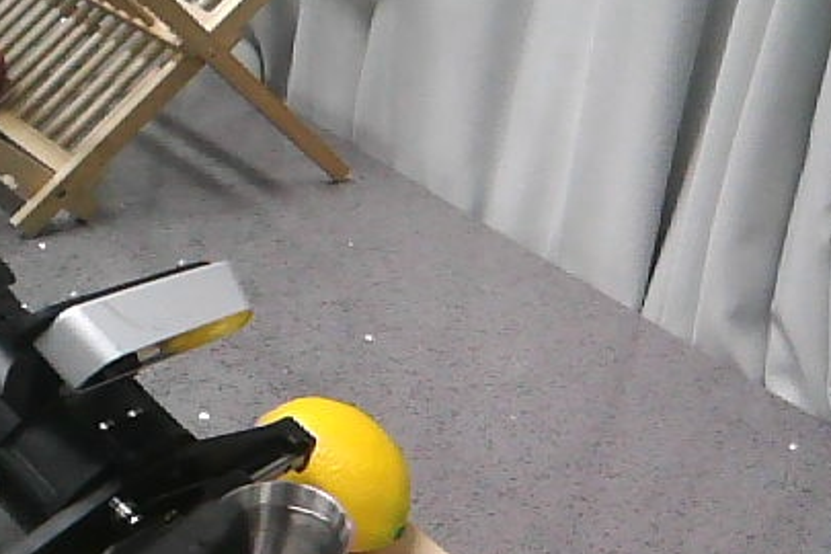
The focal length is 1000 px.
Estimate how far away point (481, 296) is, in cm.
79.0
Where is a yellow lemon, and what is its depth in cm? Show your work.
Pixel: (355, 464)
Edge pixels: (292, 401), (403, 530)
Apparent size = sqrt((403 - 292)^2 + (530 - 401)^2) = 170 px
Actual size ≈ 8.1 cm
Depth = focal length * actual size / apparent size = 1000 * 8.1 / 170 = 47.6 cm
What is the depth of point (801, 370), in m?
0.73
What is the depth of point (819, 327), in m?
0.69
